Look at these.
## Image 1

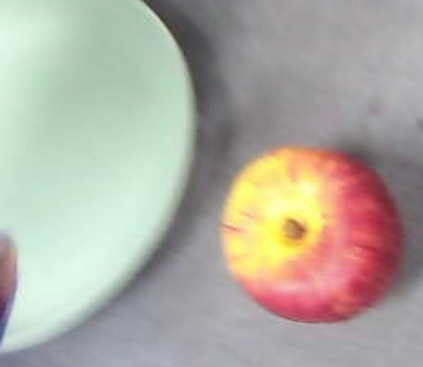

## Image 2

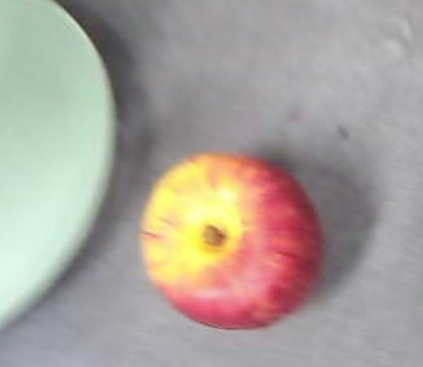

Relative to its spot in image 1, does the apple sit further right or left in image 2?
Left.
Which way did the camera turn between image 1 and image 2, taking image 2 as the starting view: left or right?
Left.
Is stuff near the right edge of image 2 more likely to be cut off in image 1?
Yes.
